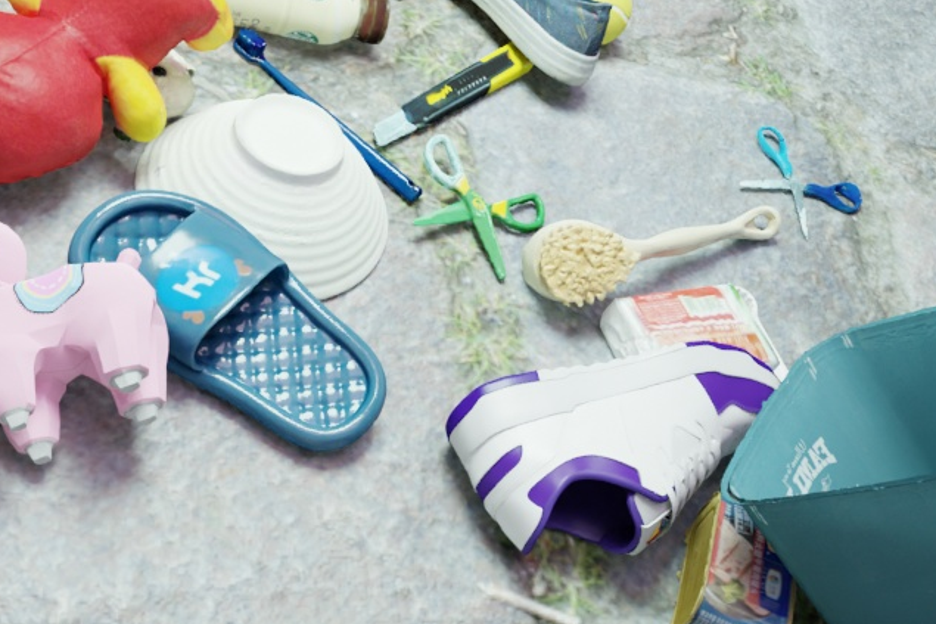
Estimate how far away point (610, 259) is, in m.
0.989
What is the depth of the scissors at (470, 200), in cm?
99.1
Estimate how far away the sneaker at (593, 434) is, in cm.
84.8
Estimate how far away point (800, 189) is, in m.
1.165
